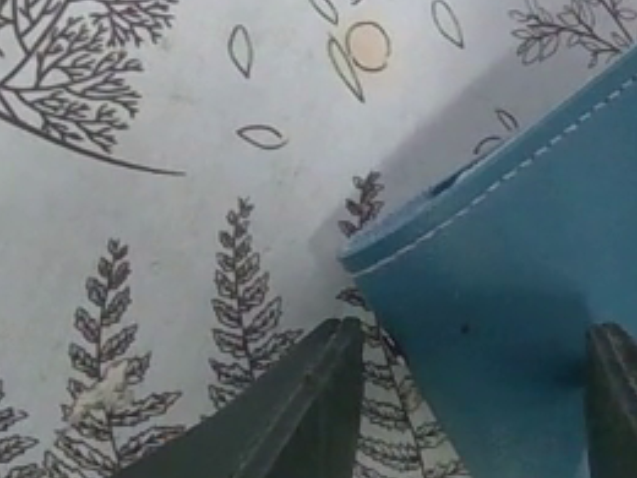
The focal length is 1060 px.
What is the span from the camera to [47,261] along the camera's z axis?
0.140 meters

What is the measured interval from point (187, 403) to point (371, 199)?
0.039 m

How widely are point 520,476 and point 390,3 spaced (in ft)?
0.238

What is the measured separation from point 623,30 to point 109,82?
86mm

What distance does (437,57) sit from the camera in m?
0.160

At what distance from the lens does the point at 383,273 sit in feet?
0.467

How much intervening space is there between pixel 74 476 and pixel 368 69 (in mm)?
69

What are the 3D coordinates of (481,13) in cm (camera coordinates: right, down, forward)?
(2.6, -3.6, 16.3)

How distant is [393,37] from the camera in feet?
0.518

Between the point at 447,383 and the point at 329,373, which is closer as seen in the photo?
the point at 329,373

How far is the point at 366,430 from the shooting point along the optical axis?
156 mm

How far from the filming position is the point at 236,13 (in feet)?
0.490

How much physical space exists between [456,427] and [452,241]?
2.8 centimetres

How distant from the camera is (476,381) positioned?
14.7 cm

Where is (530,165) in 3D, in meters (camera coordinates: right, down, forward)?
(0.030, -0.010, 0.144)

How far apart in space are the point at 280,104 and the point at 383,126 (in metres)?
0.016

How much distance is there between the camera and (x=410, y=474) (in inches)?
6.23

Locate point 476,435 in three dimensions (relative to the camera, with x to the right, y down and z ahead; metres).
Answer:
(0.023, 0.028, 0.150)

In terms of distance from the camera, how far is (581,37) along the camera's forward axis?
0.559 feet
